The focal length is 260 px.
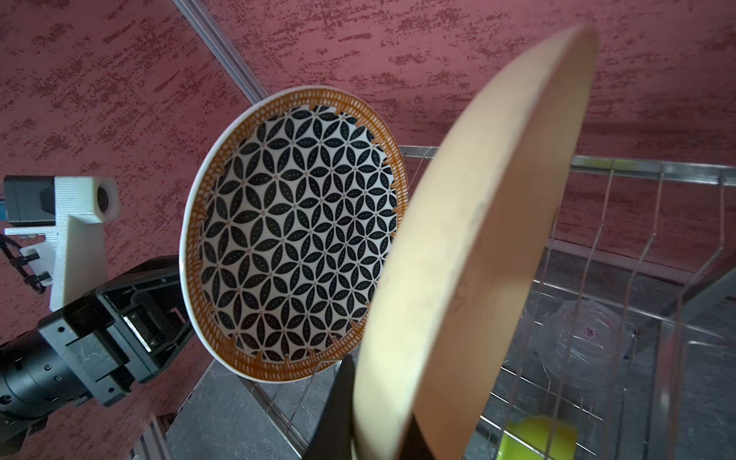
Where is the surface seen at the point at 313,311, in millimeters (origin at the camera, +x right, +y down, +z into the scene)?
(-44, 72, 229)

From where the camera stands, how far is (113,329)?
16.6 centimetres

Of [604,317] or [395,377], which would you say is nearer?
[395,377]

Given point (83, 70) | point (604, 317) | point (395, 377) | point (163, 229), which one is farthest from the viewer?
point (163, 229)

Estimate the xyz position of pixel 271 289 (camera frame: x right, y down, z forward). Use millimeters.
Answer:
(-71, 48, 200)

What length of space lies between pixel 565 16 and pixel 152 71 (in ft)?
2.16

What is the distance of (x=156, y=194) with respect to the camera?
54.9cm

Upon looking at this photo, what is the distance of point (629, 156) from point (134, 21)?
31.21 inches

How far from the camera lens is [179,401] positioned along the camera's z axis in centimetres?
68.7

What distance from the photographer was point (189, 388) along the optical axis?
70.2 centimetres

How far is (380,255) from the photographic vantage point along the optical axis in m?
0.26

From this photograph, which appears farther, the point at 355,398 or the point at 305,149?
the point at 305,149

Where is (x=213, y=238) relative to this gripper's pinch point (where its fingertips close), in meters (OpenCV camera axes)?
(-0.090, -0.042, 0.063)

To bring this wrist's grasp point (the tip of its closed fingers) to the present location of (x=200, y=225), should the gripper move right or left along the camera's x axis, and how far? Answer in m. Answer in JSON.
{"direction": "left", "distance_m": 0.089}

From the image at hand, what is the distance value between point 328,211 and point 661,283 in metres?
0.51

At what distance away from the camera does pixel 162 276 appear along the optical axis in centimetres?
18.1

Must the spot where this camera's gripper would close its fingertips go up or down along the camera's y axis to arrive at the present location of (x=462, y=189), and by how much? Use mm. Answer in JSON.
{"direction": "up", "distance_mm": 57}

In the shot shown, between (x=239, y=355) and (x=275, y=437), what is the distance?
466mm

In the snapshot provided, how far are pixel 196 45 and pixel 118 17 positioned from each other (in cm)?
12.1

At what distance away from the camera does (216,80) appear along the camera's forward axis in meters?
0.58

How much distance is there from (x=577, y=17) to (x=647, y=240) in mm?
338

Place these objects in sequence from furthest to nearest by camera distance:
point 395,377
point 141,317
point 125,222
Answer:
point 125,222, point 141,317, point 395,377

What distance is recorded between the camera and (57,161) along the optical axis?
1.427 ft

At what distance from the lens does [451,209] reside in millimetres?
56

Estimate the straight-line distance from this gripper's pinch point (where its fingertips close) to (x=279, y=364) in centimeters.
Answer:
12.1

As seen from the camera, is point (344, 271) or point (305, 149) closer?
point (305, 149)

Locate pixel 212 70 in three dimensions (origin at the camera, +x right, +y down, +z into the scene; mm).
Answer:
(-335, -319, 576)
